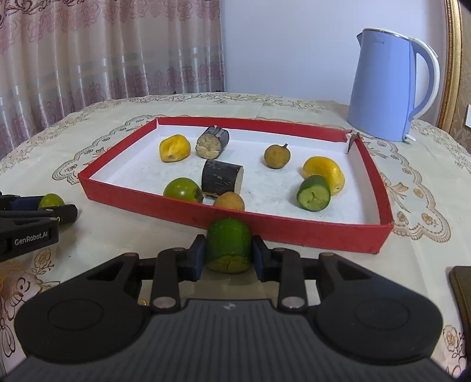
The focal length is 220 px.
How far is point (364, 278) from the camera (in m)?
0.064
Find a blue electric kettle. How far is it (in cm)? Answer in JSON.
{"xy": [386, 85], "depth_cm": 31.5}
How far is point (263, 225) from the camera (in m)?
0.160
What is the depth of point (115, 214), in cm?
20.5
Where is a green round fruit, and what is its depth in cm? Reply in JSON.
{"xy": [182, 189], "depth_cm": 18.5}
